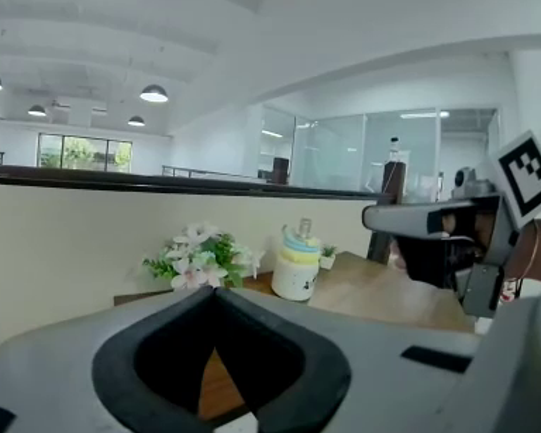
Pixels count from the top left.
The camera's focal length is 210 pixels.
<question>distance camera the spot at pixel x=127, y=50
Options: 265 centimeters | 133 centimeters | 67 centimeters</question>
<answer>265 centimeters</answer>
<question>Which is the far one, the spot at pixel x=341, y=343 or the spot at pixel x=190, y=253?
Options: the spot at pixel x=341, y=343 | the spot at pixel x=190, y=253</question>
<answer>the spot at pixel x=190, y=253</answer>
<question>What is the depth value of the spot at pixel x=323, y=340?
Options: 4 centimeters | 7 centimeters</question>
<answer>7 centimeters</answer>
<question>Estimate how far from the lens the spot at pixel x=96, y=44 is.
Options: 841 centimeters | 223 centimeters | 433 centimeters | 115 centimeters</question>
<answer>223 centimeters</answer>
<question>What depth would a depth sensor at the camera report for the spot at pixel x=279, y=278?
Options: 42 centimeters | 29 centimeters | 59 centimeters | 83 centimeters</question>
<answer>59 centimeters</answer>
